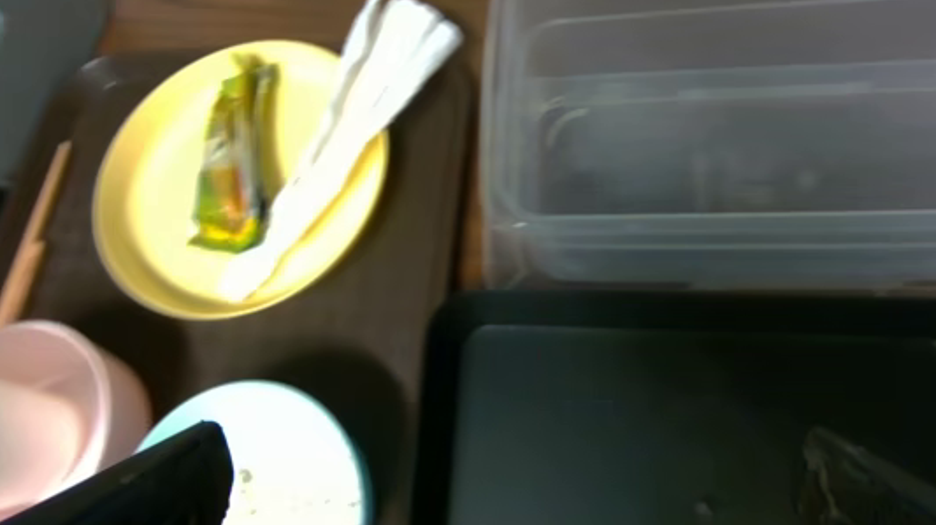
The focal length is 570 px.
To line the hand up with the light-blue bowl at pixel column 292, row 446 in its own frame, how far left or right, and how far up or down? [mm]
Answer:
108 millimetres to the left and 131 millimetres down
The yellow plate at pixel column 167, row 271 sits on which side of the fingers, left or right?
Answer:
left
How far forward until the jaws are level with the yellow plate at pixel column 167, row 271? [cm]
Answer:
23.6 centimetres
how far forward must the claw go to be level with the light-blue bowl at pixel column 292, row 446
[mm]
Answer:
151 millimetres
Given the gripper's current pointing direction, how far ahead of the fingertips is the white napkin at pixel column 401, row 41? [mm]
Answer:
273 millimetres
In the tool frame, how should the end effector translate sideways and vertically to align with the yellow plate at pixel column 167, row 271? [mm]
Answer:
204 millimetres to the left and 73 millimetres down
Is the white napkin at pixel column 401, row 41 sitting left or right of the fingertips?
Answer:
left
